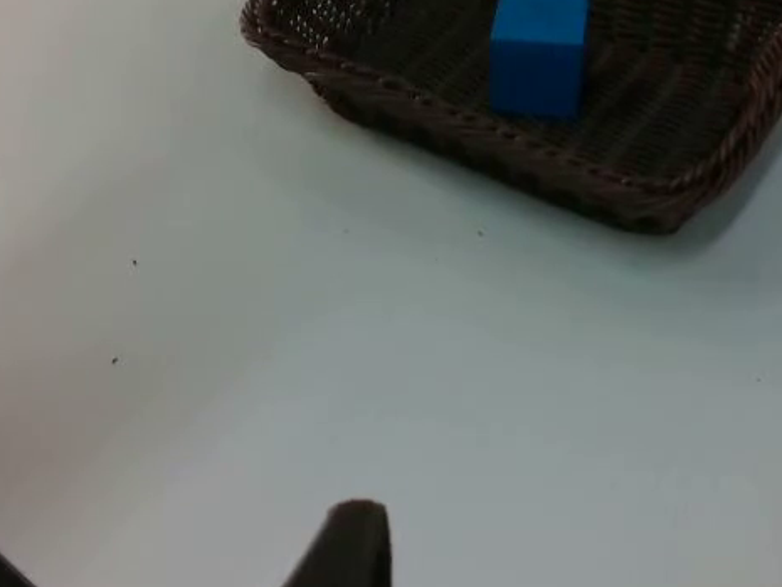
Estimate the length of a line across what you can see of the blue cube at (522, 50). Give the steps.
Real size ≈ 5.0 cm
Edge pixels: (490, 48), (584, 54)
Size in the image = √((584 − 490)² + (54 − 48)²) = 94 px
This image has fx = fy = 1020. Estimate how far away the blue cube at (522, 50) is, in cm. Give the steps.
Depth = focal length × real size / size in the image = 1020 × 5.0 / 94 = 54.3 cm
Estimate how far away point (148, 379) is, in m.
0.490
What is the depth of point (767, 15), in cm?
56.3
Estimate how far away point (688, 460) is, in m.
0.443
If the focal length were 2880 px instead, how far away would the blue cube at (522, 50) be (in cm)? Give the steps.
Depth = focal length × real size / size in the image = 2880 × 5.0 / 94 = 153.2 cm
